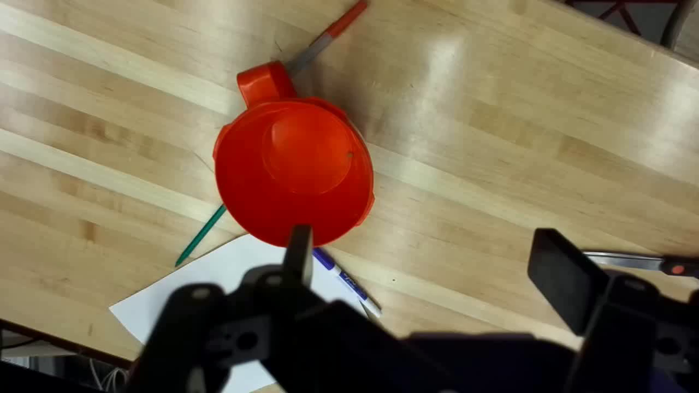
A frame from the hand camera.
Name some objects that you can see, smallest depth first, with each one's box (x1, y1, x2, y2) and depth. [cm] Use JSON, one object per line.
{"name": "red plastic cup", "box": [214, 62, 374, 247], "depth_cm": 41.8}
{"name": "blue marker", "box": [312, 248, 381, 318], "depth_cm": 45.8}
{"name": "white paper sheet", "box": [110, 235, 366, 393], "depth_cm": 47.9}

